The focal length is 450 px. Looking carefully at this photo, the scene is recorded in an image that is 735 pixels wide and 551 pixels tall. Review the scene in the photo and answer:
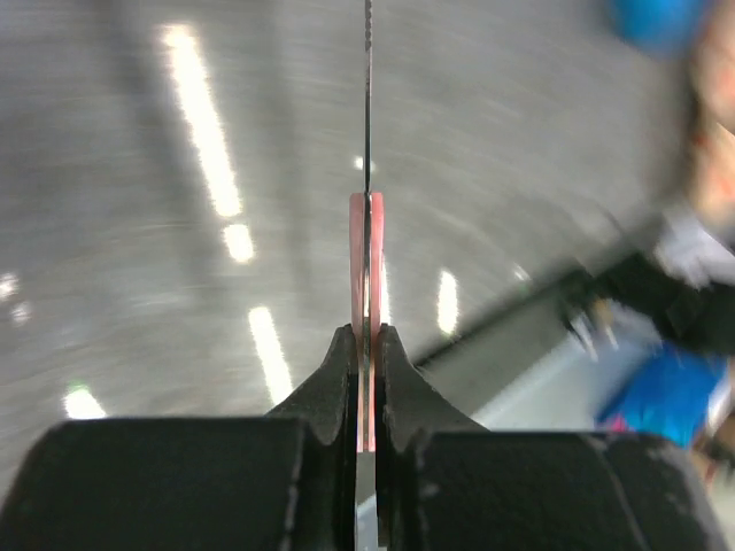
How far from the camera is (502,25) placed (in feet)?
0.835

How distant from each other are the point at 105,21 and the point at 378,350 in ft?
0.454

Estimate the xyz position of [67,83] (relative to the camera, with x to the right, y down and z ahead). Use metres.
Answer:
(-0.101, -0.064, 0.146)

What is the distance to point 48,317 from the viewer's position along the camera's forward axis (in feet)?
0.568

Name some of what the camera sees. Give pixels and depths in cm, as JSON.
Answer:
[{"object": "thin pink-handled metal utensil", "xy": [365, 235], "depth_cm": 12.2}]

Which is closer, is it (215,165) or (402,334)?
(215,165)

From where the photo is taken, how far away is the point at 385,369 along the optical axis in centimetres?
10.4

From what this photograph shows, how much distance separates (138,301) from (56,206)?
51 millimetres

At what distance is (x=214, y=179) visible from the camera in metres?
0.190

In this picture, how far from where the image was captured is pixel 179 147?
0.176 meters

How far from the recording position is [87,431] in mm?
33

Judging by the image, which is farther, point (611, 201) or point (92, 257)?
point (611, 201)

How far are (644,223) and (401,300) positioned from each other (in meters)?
0.387

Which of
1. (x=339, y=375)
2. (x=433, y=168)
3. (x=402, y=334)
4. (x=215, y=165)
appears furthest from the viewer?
(x=402, y=334)

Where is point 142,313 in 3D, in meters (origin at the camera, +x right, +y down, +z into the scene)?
(-0.101, 0.016, 0.196)

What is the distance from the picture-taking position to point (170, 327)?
0.681ft

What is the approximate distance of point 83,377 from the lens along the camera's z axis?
0.192 metres

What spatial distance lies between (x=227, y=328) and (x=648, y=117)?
1.396 feet
